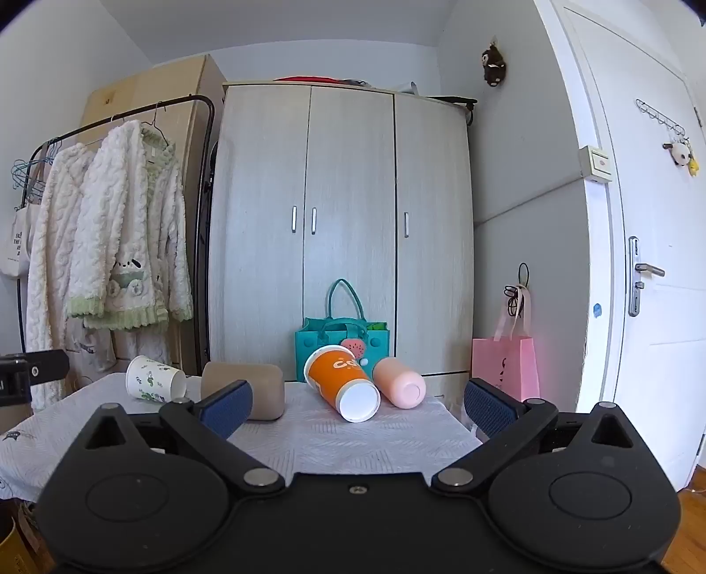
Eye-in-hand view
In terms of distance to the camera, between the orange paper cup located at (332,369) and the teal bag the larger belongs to the teal bag.
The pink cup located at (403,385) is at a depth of 468mm.
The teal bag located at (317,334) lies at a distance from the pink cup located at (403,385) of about 573mm.
